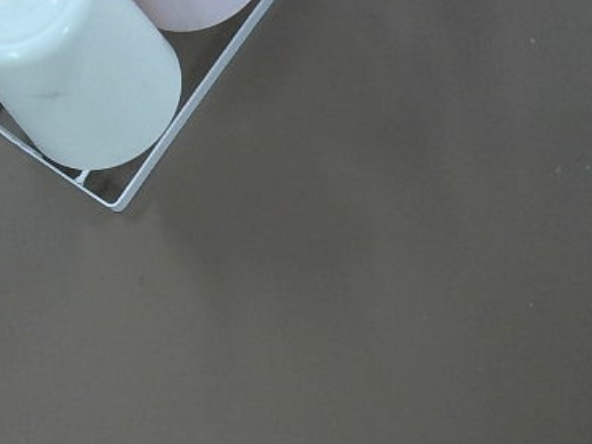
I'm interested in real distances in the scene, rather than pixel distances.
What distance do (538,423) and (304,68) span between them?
0.227 meters

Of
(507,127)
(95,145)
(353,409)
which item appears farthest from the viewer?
(507,127)

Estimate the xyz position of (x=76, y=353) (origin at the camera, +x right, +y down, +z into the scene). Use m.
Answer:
(-0.119, 0.071, 0.395)

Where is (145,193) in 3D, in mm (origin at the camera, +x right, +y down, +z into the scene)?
(-83, -16, 410)

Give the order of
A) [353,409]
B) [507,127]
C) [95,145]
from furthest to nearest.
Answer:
[507,127]
[353,409]
[95,145]

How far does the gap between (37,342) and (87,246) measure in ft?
0.193

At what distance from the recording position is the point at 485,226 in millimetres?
404

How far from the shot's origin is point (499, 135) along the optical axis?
412 mm

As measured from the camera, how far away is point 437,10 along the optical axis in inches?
16.76

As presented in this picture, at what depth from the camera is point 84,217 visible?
408mm

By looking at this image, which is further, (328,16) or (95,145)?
(328,16)

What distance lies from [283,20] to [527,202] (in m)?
0.167

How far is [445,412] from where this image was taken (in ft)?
1.268

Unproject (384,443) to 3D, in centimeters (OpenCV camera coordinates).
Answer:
(4.6, 11.5, 38.4)

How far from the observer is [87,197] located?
410 mm

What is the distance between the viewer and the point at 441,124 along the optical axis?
414 mm

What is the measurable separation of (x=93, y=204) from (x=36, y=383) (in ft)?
0.337

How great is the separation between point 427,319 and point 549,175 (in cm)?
10.1

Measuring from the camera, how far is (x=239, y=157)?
1.355 feet

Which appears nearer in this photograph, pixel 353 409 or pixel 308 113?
pixel 353 409

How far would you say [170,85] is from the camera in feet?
1.062

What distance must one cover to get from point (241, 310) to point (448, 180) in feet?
0.431

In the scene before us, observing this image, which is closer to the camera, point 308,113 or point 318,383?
point 318,383
